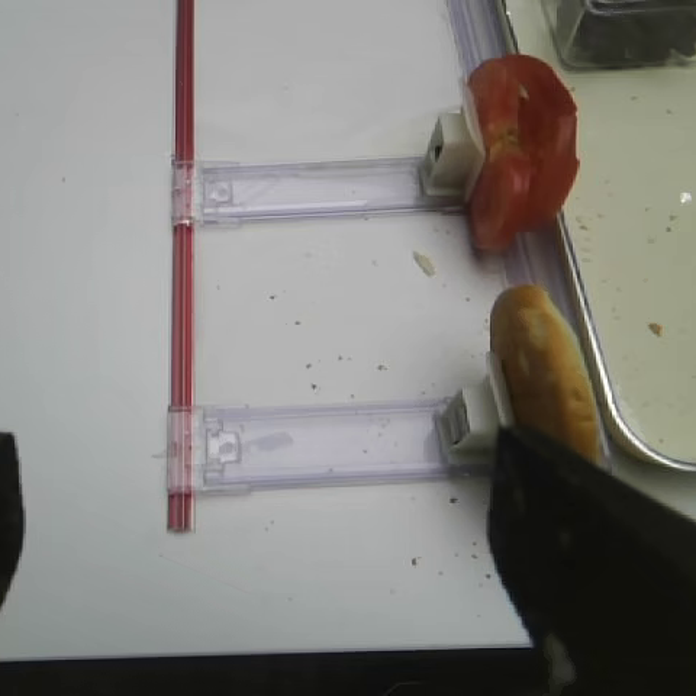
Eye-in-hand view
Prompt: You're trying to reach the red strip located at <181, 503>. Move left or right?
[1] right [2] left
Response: 2

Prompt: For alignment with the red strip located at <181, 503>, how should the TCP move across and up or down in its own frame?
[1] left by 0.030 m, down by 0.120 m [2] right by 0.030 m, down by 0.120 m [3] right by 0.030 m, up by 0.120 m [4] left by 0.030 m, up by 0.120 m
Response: 1

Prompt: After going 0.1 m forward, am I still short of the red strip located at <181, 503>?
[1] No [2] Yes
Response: 2

